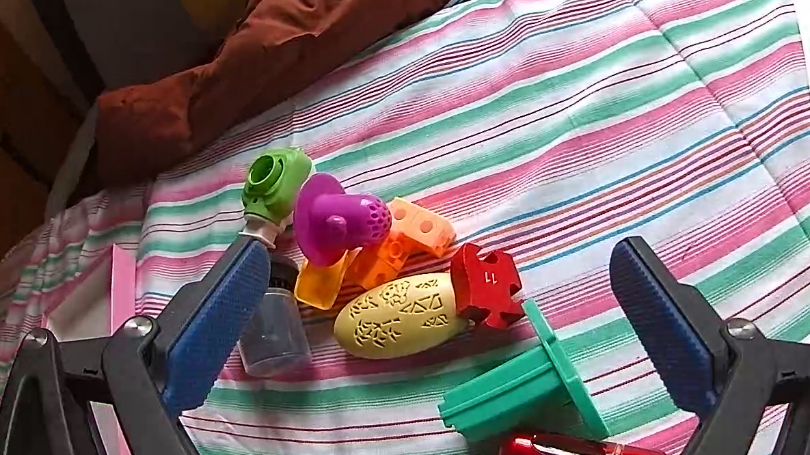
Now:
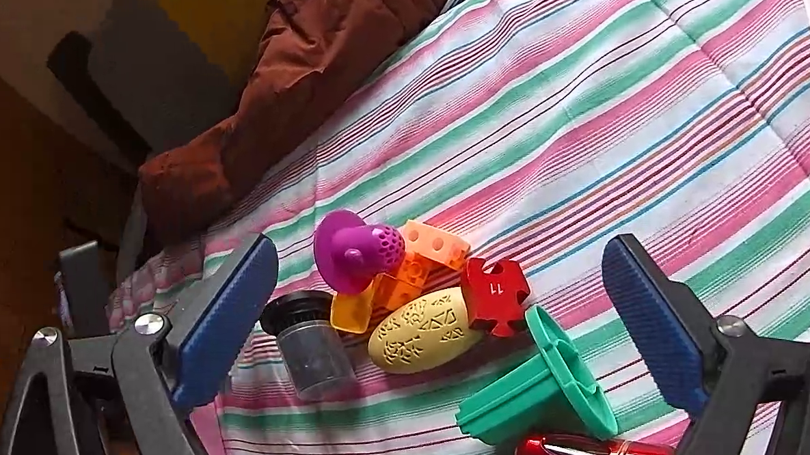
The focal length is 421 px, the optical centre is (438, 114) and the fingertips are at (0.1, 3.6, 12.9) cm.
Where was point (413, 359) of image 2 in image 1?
[388, 343]
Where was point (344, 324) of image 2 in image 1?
[307, 298]
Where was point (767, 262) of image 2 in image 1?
[754, 285]
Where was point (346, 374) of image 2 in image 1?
[302, 352]
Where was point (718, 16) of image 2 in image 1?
[724, 61]
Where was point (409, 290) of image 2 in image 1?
[385, 270]
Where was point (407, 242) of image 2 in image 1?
[393, 219]
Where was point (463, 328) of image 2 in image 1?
[449, 316]
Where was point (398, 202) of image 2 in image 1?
[381, 180]
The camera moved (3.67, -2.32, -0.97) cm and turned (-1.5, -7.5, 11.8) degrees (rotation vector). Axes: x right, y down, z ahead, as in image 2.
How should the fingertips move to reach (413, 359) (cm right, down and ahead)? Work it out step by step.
In image 1: (388, 343)
Lens distortion: large, but it has little effect on this depth
Corrected for the turn = (388, 343) rotated by (1.5, 7.5, -11.8) degrees = (489, 329)
Parallax in x = 489 - 413 = 76 px
Pixels from centre = 489 - 438 = 51 px
Depth = (focal length × move right - pixels from centre × move ahead) / parallax = (421 × 3.67 - 51 × (-0.97)) / 76 = (1545.07 - (-49.47)) / 76 = 1594.54 / 76 = 21.0 cm
Right of the camera ≈ -1.4 cm
Down from the camera ≈ 13.9 cm
Offset = (right, down, depth) - fingertips = (-1.4, 13.9, 21.0) - (0.1, 3.6, 12.9) = (-1.5, 10.3, 8.1) cm
Would closing now pinch that exact spot? no
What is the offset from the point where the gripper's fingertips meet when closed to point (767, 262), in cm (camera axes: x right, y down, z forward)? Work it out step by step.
In image 1: (754, 285)
Lens distortion: too large to triangulate
Depth ≈ 14.1 cm
Right of the camera ≈ 15.2 cm
Down from the camera ≈ 6.8 cm
Offset = (right, down, depth) - fingertips = (15.2, 6.8, 14.1) - (0.1, 3.6, 12.9) = (15.1, 3.2, 1.2) cm
Would closing now pinch that exact spot? no
